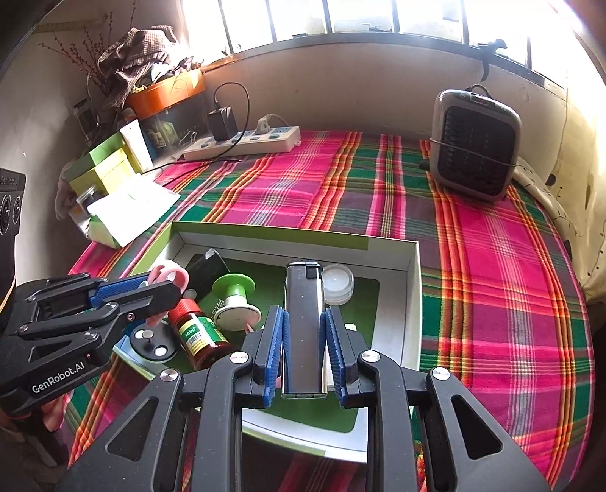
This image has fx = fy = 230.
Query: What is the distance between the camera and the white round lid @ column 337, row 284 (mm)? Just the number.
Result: 164
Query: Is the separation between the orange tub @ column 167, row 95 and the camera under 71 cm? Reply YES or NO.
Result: YES
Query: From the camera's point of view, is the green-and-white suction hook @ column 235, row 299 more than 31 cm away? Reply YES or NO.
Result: NO
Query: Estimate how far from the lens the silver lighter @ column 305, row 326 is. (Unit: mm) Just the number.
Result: 116
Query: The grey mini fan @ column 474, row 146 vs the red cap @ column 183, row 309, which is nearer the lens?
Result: red cap
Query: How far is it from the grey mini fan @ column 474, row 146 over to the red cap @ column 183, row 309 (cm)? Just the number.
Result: 33.8
